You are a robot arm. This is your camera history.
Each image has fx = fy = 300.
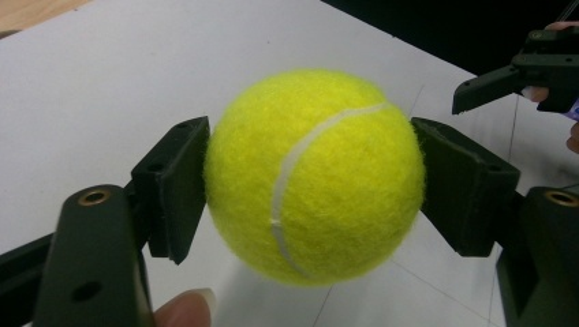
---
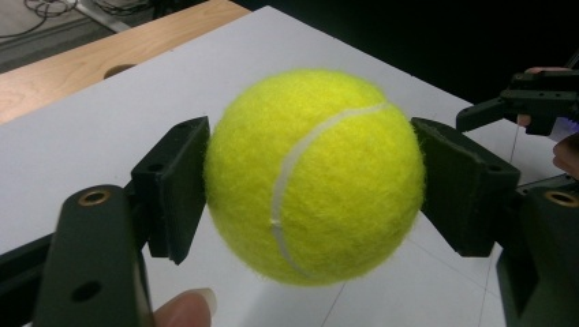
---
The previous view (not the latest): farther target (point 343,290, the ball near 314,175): Point 343,290.
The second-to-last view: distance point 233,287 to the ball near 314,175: 11.3cm.
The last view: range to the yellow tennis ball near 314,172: 7.6cm.
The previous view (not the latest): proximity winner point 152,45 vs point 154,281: Point 154,281.
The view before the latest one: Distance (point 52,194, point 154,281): 8.1cm.
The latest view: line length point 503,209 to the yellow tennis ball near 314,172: 5.0cm.
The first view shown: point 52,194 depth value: 17.0cm.
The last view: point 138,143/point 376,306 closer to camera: Point 376,306.
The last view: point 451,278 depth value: 22.8cm.
